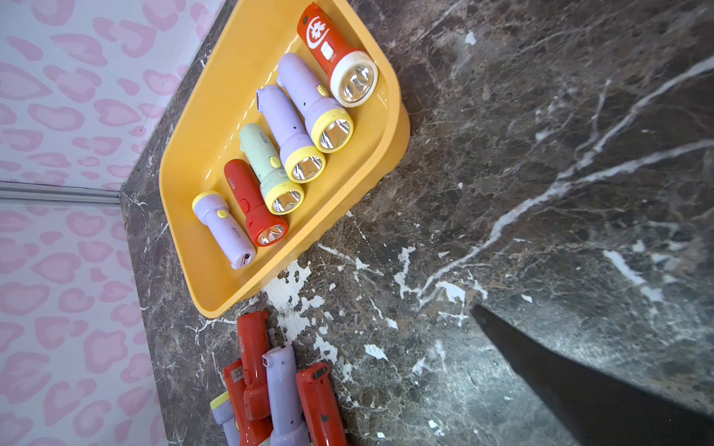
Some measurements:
### How far does the camera sit from the spot at 421,301? In inches, please.
9.1

### What's the distance to the spot at 543,310 from the camera position? In inches, please.
7.2

### does the spot at 326,53 sit further than 20 inches away from the lens
Yes or no?
no

### What's the distance from my viewpoint to the spot at 560,168? In inches, please.
7.1

### Can you see whether the spot at 621,125 or the spot at 351,384 is farther from the camera?
spot at 621,125

### Range to the spot at 263,101? In inches, please.
11.5

